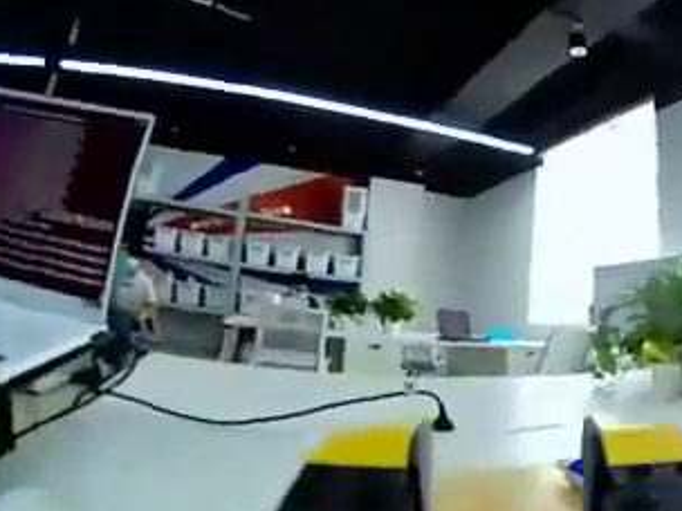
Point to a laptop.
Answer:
(3, 231)

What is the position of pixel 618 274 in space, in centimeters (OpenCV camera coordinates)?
(200.0, 16.5, 301.1)

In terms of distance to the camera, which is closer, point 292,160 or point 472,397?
point 472,397

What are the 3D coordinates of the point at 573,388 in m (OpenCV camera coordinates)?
(0.595, 0.369, 1.107)

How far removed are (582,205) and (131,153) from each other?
413.2 centimetres

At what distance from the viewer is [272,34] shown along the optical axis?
3.694 meters

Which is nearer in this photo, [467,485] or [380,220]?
[467,485]

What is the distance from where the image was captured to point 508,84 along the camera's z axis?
3813 millimetres

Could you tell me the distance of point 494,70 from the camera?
365.5cm

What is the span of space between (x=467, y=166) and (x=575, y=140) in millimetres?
1599

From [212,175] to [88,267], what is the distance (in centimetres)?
514.6

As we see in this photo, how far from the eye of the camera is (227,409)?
2.230 feet

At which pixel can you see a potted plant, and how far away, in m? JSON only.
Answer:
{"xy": [676, 328], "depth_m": 0.937}

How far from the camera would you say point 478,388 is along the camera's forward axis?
43.46 inches

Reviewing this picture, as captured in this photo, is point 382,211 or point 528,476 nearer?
point 528,476

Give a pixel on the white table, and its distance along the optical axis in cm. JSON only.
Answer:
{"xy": [171, 456], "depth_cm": 44.0}

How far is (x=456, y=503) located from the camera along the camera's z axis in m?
0.336

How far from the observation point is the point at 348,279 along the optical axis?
532.1 centimetres

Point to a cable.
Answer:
(283, 413)

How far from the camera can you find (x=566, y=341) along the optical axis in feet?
8.533

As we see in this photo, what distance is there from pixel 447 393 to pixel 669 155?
3012 millimetres
